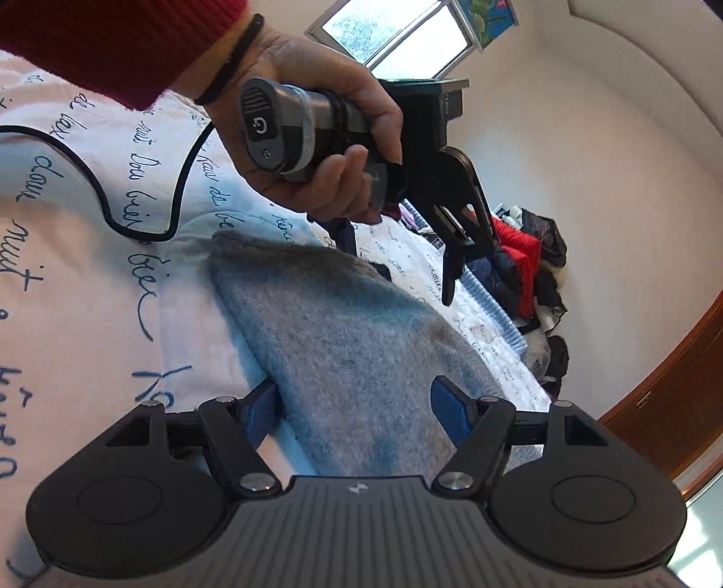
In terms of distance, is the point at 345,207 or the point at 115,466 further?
the point at 345,207

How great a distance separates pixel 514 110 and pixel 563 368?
2140mm

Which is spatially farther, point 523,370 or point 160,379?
point 523,370

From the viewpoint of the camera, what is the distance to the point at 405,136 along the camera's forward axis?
20.9 cm

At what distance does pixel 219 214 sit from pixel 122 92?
10.8cm

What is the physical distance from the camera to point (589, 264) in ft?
6.658

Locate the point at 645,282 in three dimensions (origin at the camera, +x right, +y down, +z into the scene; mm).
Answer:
(2072, -142, 1781)

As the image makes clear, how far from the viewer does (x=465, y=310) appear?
570 millimetres

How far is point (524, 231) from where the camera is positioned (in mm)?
1815

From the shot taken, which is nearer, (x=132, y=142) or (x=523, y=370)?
(x=132, y=142)

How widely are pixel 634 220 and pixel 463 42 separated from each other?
190.0 cm

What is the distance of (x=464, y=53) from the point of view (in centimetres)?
206.9

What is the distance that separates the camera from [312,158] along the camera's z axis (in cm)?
15.6

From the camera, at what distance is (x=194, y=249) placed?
157 mm

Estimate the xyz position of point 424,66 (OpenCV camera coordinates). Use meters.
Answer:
(0.514, -1.788, 2.088)

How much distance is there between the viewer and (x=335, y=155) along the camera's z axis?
16.0cm

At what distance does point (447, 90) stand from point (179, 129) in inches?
9.17

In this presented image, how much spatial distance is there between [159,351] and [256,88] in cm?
11.6

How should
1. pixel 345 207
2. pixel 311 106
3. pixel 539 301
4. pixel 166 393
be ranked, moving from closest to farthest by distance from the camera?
1. pixel 166 393
2. pixel 311 106
3. pixel 345 207
4. pixel 539 301

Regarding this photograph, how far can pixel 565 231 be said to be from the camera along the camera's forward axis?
2138mm

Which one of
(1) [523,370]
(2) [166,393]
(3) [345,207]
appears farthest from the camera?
(1) [523,370]

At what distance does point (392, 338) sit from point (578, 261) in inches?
97.39

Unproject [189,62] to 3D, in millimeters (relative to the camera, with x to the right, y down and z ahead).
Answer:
(-77, -110, 112)
